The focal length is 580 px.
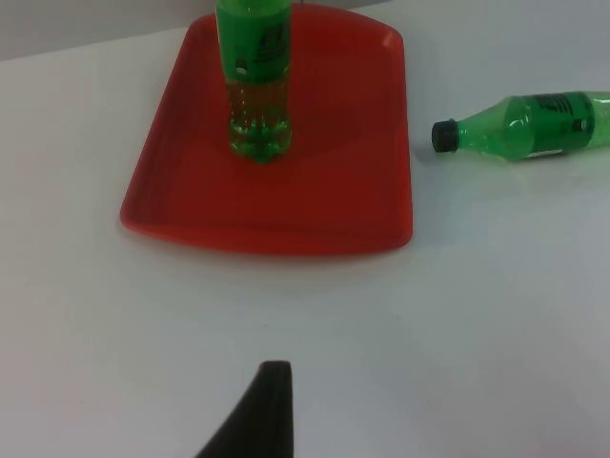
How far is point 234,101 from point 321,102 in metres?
0.138

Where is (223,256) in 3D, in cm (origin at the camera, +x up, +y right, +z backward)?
(-1.4, -7.3, -49.7)

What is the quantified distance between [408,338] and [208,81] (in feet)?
1.214

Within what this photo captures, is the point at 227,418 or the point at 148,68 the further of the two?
the point at 148,68

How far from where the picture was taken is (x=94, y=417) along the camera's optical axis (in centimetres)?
40.3

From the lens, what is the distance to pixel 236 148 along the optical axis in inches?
21.97

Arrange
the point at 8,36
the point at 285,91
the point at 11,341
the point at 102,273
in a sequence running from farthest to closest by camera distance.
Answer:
the point at 8,36
the point at 285,91
the point at 102,273
the point at 11,341

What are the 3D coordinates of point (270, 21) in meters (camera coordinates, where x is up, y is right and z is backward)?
(0.167, -0.030, -0.451)

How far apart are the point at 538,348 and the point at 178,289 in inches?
11.17

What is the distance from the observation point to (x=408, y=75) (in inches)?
26.58

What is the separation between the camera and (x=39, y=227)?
511 mm

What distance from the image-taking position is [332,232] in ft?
1.681

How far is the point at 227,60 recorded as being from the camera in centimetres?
48.5

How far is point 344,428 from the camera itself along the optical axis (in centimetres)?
40.3

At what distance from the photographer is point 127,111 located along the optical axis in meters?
0.618

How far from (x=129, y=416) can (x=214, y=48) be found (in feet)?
1.464

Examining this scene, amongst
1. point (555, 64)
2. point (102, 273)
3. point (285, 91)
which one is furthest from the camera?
point (555, 64)

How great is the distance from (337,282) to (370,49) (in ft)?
1.119

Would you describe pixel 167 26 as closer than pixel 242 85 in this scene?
No

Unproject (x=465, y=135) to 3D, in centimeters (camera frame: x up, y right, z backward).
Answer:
(9.8, 14.7, -55.2)

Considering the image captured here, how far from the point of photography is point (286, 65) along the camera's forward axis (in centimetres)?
49.6

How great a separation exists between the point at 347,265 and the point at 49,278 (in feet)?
0.798

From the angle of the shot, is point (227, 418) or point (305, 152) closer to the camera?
point (227, 418)
